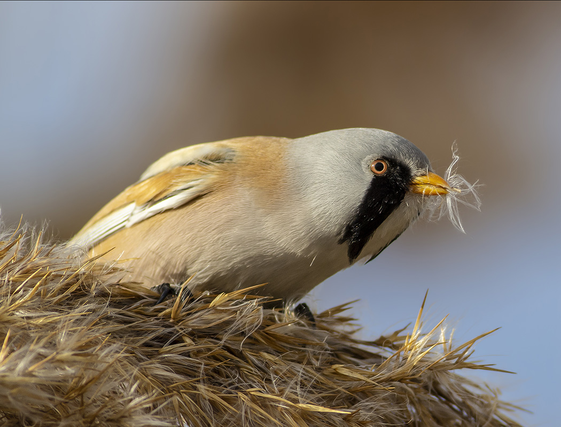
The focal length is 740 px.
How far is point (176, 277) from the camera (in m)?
0.176
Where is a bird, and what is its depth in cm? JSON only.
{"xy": [264, 212], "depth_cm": 17.7}
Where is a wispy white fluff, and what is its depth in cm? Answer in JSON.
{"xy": [454, 196], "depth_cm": 18.0}
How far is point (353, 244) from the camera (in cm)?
17.7
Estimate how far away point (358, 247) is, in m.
0.177
